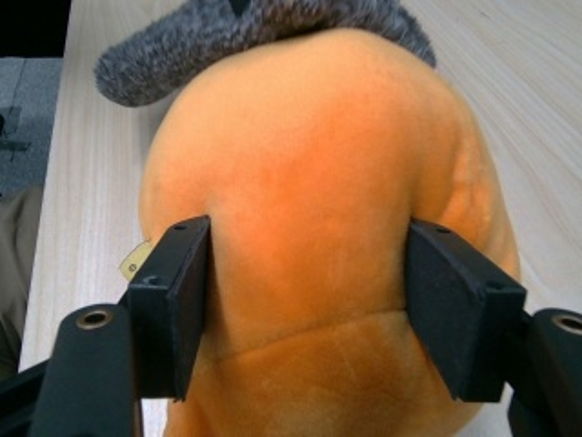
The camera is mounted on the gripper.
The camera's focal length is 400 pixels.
From the plush at (310, 137) to the surface at (335, 374) it is 5.1 cm.
The z-distance from the camera to the surface at (24, 263) is 28.1 cm.
In camera coordinates, the plush at (310, 137) has a depth of 8.8 cm.
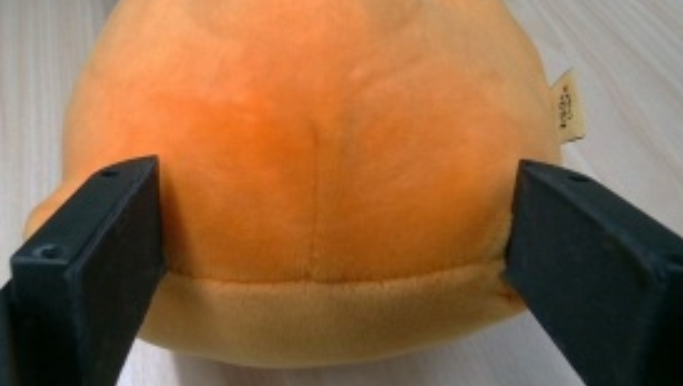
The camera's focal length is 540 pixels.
From the surface at (582, 70) to the rounded plush at (315, 103) it is 19.6 cm.
The z-distance from the camera to the rounded plush at (315, 103) is 8.9 cm.
In camera coordinates, the surface at (629, 305) has a depth of 7.4 cm.
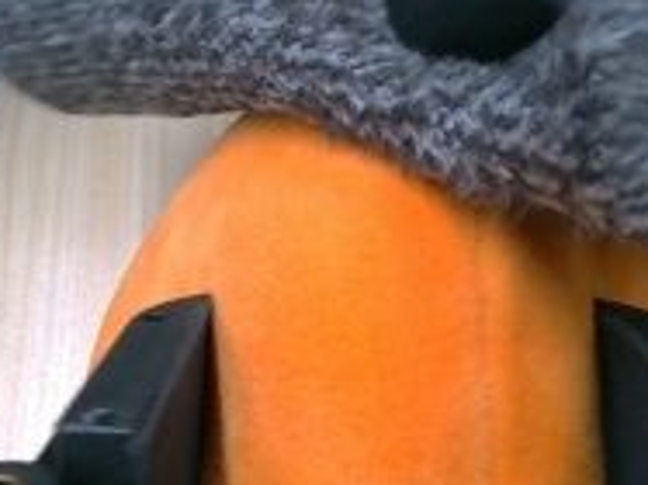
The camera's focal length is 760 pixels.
From the orange plush ball at (421, 455) to the surface at (306, 348) it is 1.7 cm.
The z-distance from the camera to the surface at (136, 434) is 6.5 cm.
In camera coordinates, the orange plush ball at (421, 455) has a depth of 7.7 cm.
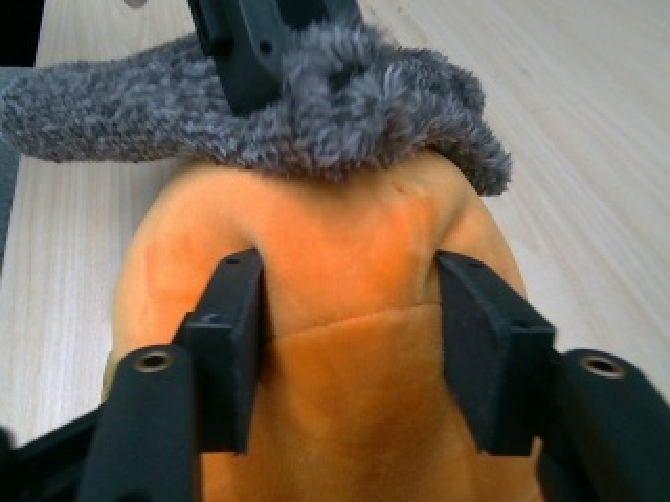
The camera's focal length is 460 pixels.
From the plush at (342, 419) to the surface at (128, 67) it is 11.3 cm.
The z-distance from the camera to the plush at (342, 419) is 8.6 cm.
In camera coordinates, the surface at (248, 394) has a depth of 7.5 cm.
